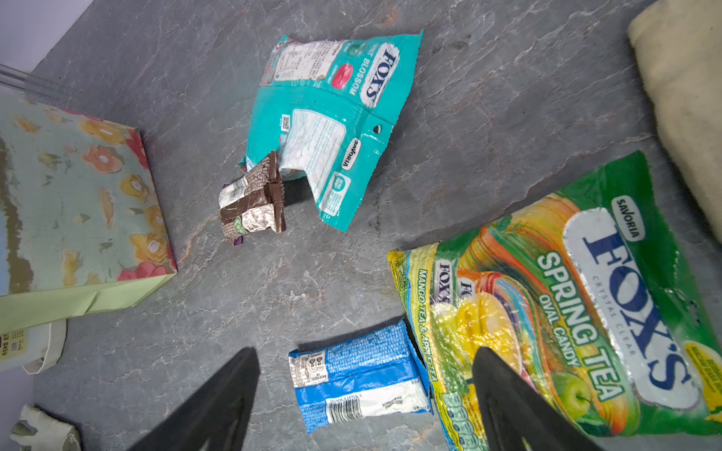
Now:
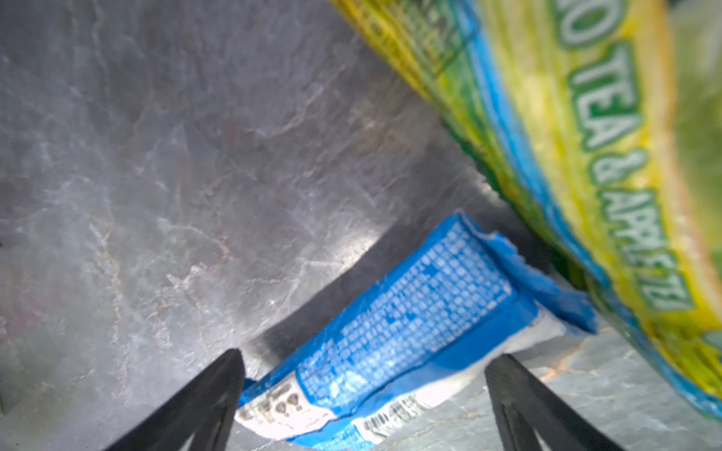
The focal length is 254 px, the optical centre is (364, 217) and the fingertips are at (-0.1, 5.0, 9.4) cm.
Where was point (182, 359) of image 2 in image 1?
[262, 330]
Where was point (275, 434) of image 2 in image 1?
[297, 378]
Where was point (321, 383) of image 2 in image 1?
[334, 356]
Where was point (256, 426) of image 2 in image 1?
[295, 368]
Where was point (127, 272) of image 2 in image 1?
[277, 280]
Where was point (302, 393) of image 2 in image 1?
[324, 357]
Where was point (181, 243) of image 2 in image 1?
[306, 283]
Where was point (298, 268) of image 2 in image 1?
[340, 318]
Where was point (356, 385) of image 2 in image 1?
[347, 363]
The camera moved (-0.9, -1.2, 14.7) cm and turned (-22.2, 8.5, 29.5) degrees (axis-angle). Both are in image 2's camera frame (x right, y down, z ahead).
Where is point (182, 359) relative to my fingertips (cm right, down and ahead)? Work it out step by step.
Same point in image 1: (262, 330)
Lens distortion: small, but non-square pixels can throw off triangulation
Depth ≈ 12.9 cm
Right of the camera ≈ -9.3 cm
Down from the camera ≈ 6.8 cm
Offset = (right, down, depth) - fingertips = (-9.3, 6.8, 12.9) - (-0.1, 5.0, 9.4) = (-9.2, 1.8, 3.5) cm
Between the fingers? no
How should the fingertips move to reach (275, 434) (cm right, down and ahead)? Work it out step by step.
Same point in image 1: (297, 378)
Lens distortion: small
Corrected for the turn = (297, 378) rotated by (22.2, -8.5, -29.5) degrees = (325, 287)
Disparity in y = 287 - 434 = -147 px
Pixels from centre = 287 - 217 = 70 px
Depth = (focal length * move down - pixels from centre * move ahead) / disparity = (254 * (-1.2) - 70 * 14.7) / (-147) = (-304.8 - 1029) / (-147) = -1333.8 / (-147) = 9.1 cm
Right of the camera ≈ -3.2 cm
Down from the camera ≈ 7.4 cm
Offset = (right, down, depth) - fingertips = (-3.2, 7.4, 9.1) - (-0.1, 5.0, 9.4) = (-3.1, 2.4, -0.3) cm
Between the fingers? no
